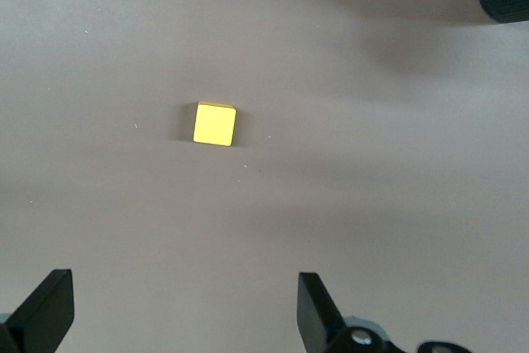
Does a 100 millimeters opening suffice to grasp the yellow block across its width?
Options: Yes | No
Yes
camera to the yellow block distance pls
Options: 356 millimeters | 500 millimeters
500 millimeters
